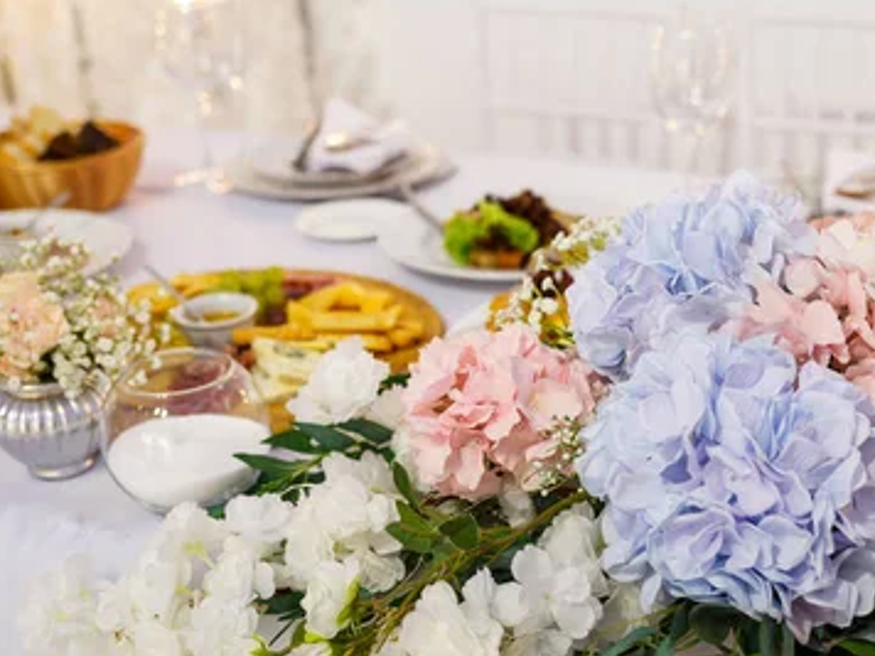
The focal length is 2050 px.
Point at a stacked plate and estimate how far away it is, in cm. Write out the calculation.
Position in the image: (333, 185)
Edge pixels: (232, 178), (455, 168)
Size in the image = √((455 − 232)² + (178 − 168)²) = 223 px
Physical size ≈ 26.9 cm
Depth = focal length × physical size ÷ size in the image = 2050 × 26.9 ÷ 223 = 247.3 cm
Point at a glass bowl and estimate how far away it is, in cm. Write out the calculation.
Position in the image: (183, 428)
Edge pixels: (114, 477), (251, 379)
Size in the image = √((251 − 114)² + (477 − 379)²) = 168 px
Physical size ≈ 13.4 cm
Depth = focal length × physical size ÷ size in the image = 2050 × 13.4 ÷ 168 = 163.5 cm
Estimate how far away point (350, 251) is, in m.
2.241
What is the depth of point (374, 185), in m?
2.423
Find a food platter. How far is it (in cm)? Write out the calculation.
Position in the image: (308, 320)
Edge pixels: (131, 298), (443, 330)
Size in the image = √((443 − 131)² + (330 − 298)²) = 314 px
Physical size ≈ 29.0 cm
Depth = focal length × physical size ÷ size in the image = 2050 × 29.0 ÷ 314 = 189.3 cm
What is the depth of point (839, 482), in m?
1.256
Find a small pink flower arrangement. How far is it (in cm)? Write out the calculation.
Position in the image: (495, 411)
Edge pixels: (406, 438), (596, 382)
Size in the image = √((596 − 406)² + (438 − 382)²) = 198 px
Physical size ≈ 13.3 cm
Depth = focal length × physical size ÷ size in the image = 2050 × 13.3 ÷ 198 = 137.7 cm
